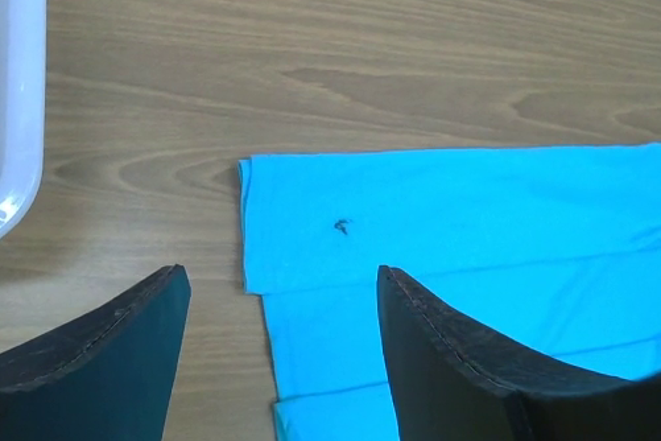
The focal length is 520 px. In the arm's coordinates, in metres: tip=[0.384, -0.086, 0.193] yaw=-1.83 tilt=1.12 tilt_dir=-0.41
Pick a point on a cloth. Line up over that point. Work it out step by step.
Cloth: at (581, 251)
Where the gripper would land: (207, 305)
Offset right in the image ≈ 0.290 m
Offset up in the image ≈ 0.043 m
Image right, in the arm's axes = (cos(yaw), sin(yaw)) = (cos(-1.83), sin(-1.83)) = (-0.256, -0.967)
Image up, in the arm's axes = (-sin(yaw), cos(yaw)) = (0.967, -0.256)
Move = offset right × image right + offset up × image up = 0.290 × (-0.256, -0.967) + 0.043 × (0.967, -0.256) = (-0.033, -0.291) m
Goal = tip + move = (0.384, -0.086) + (-0.033, -0.291) = (0.351, -0.377) m
Distance to move = √((-0.033)² + (-0.291)²) = 0.293 m
Already lined up (within 0.02 m)? 0.293 ≥ 0.02, so no
